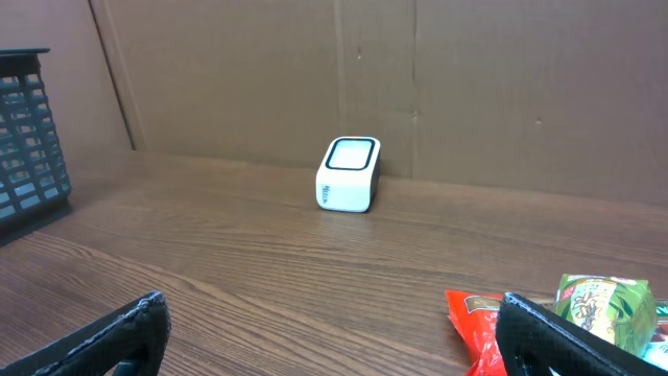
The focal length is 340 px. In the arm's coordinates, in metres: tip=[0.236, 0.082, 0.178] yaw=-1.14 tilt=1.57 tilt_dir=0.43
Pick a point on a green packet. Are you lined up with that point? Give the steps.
Green packet: at (606, 304)
Where the gripper would land if it went straight down: below the image
Gap right in the image ≈ 0.171 m
Gap up in the image ≈ 0.093 m
Image right, in the arm's axes = (cos(yaw), sin(yaw)) = (cos(-1.14), sin(-1.14)) = (0.418, -0.909)
Image up, in the arm's axes = (-sin(yaw), cos(yaw)) = (0.909, 0.418)
Move = gap right × image right + gap up × image up = 0.171 × (0.418, -0.909) + 0.093 × (0.909, 0.418) = (0.156, -0.117) m
Target = tip + move = (0.236, 0.082) + (0.156, -0.117) = (0.392, -0.035) m
Distance to move = √(0.156² + (-0.117)²) = 0.195 m
Lined up (within 0.02 m)? 0.195 ≥ 0.02, so no
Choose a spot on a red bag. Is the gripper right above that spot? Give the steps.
Red bag: at (474, 308)
Where the gripper would land if it went straight down: below the image
Gap right in the image ≈ 0.112 m
Gap up in the image ≈ 0.148 m
Image right, in the arm's axes = (cos(yaw), sin(yaw)) = (cos(-1.14), sin(-1.14)) = (0.418, -0.909)
Image up, in the arm's axes = (-sin(yaw), cos(yaw)) = (0.909, 0.418)
Move = gap right × image right + gap up × image up = 0.112 × (0.418, -0.909) + 0.148 × (0.909, 0.418) = (0.181, -0.040) m
Target = tip + move = (0.236, 0.082) + (0.181, -0.040) = (0.417, 0.042) m
Distance to move = √(0.181² + (-0.040)²) = 0.185 m
Lined up (within 0.02 m)? 0.185 ≥ 0.02, so no
